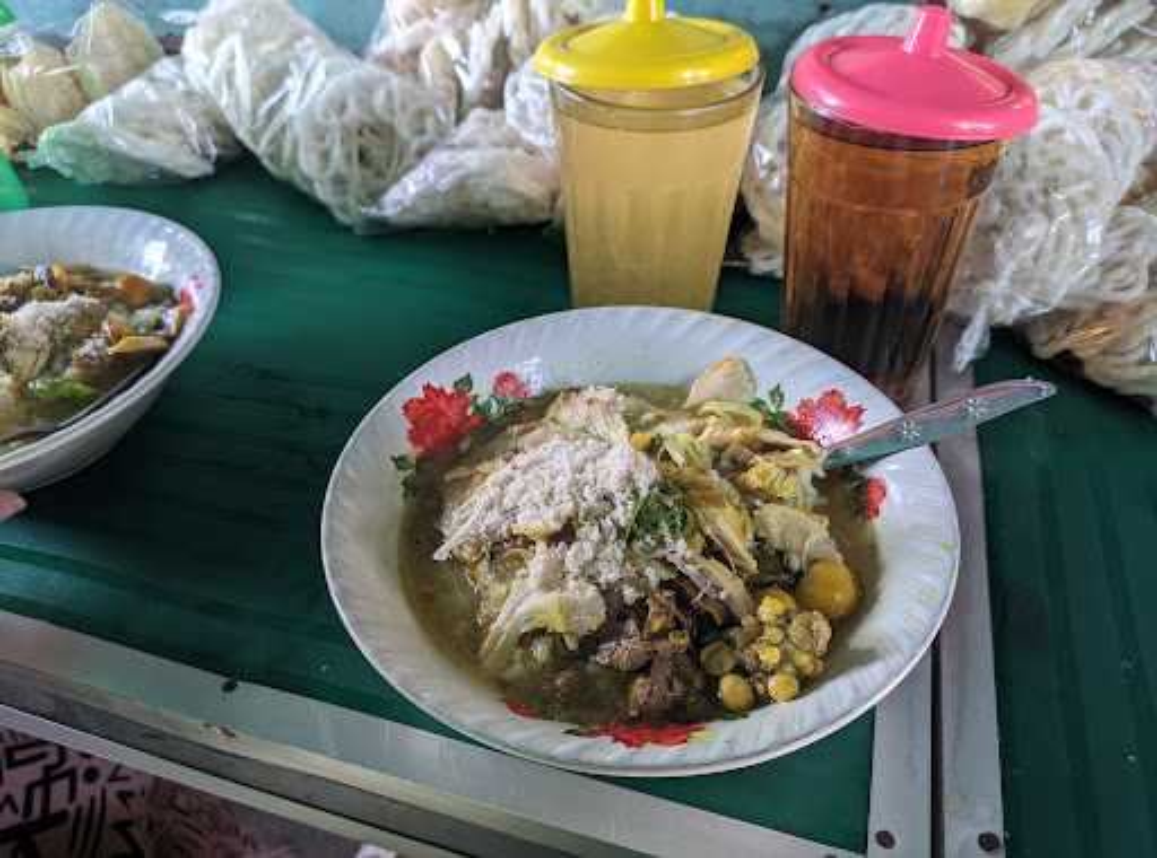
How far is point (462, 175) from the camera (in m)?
0.468
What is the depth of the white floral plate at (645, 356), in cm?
26.8
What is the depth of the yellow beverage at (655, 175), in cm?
37.8
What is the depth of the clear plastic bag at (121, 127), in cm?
53.1
